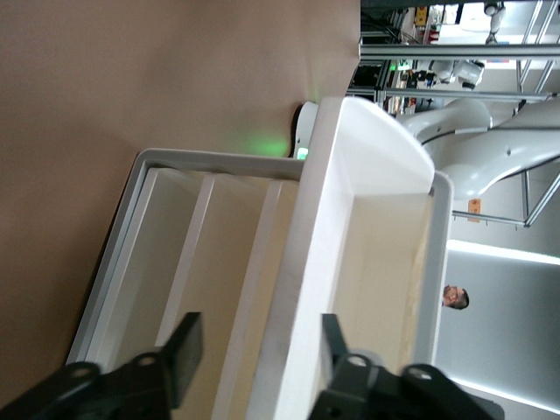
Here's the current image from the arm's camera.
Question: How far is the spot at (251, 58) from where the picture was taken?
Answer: 525 mm.

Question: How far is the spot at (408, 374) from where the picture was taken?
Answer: 106 mm.

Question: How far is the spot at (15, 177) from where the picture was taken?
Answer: 238 mm.

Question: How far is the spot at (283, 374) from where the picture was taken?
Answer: 140 mm.

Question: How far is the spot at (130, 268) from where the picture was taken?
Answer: 322 mm.

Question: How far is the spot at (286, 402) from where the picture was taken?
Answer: 182 mm.

